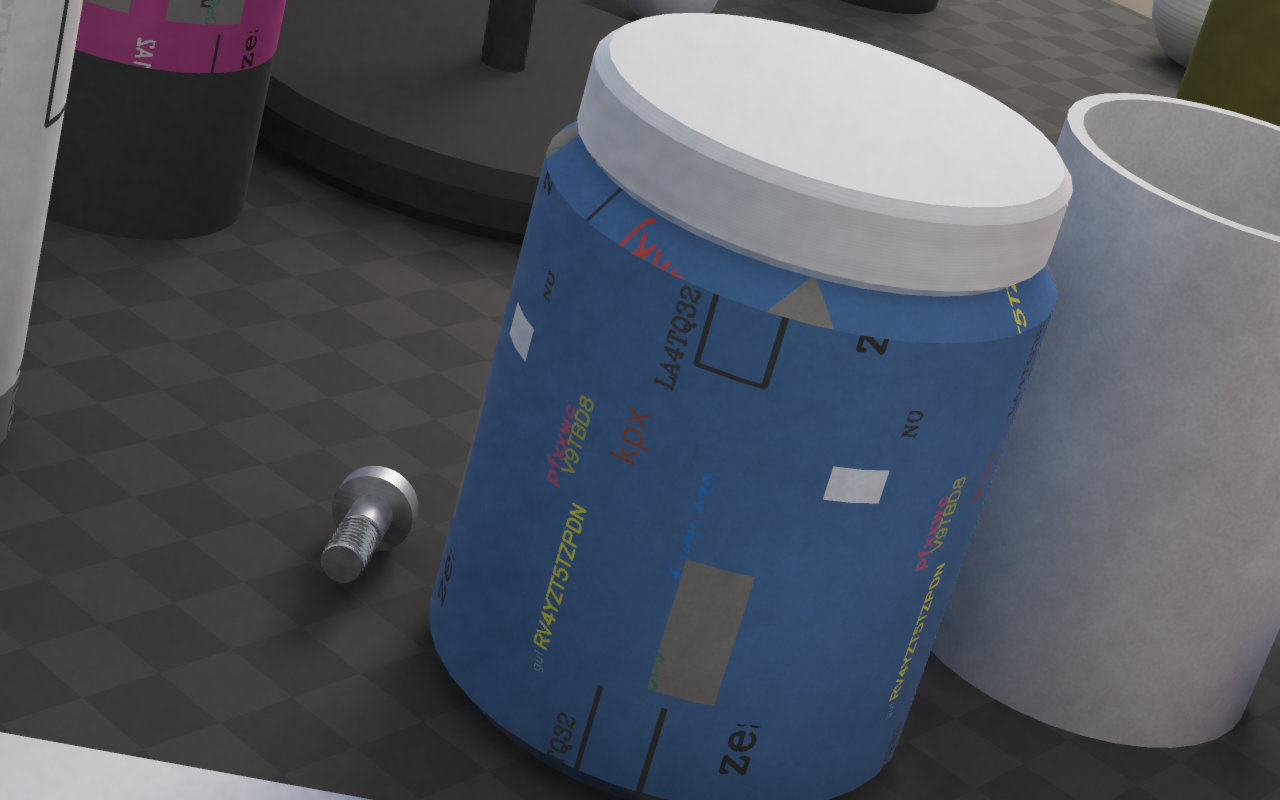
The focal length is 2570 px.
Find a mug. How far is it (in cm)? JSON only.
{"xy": [1141, 442], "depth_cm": 45.4}
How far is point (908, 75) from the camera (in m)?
0.431
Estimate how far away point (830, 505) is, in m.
0.392
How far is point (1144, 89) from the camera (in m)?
0.877
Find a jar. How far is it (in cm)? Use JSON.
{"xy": [744, 409], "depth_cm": 38.4}
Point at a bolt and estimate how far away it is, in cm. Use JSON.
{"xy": [368, 520], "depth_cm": 45.9}
